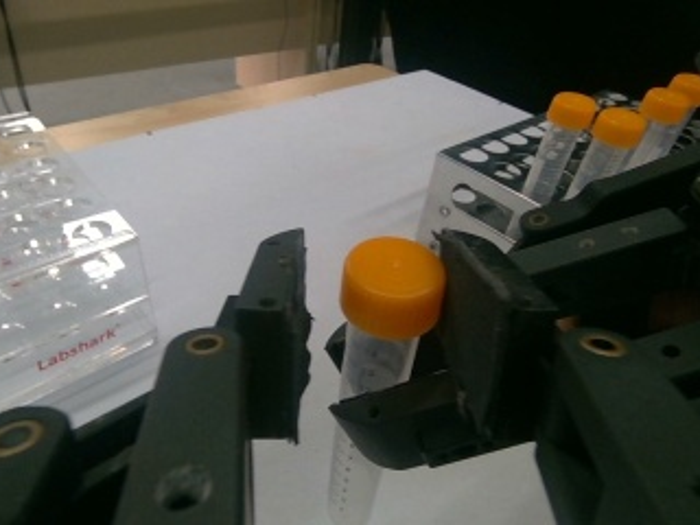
The orange screw cap located at (392, 287) is at a depth of 3 inches.
As the crow flies, the spot at pixel (348, 57) to the orange screw cap located at (392, 287) is 63 inches.
Measured from the camera, the farther of the spot at pixel (228, 27) and the spot at pixel (141, 195) is the spot at pixel (228, 27).
Of the spot at pixel (372, 101) and the spot at pixel (200, 357), the one farther from the camera is the spot at pixel (372, 101).
The camera is separated from the spot at pixel (90, 95) by 82 inches.
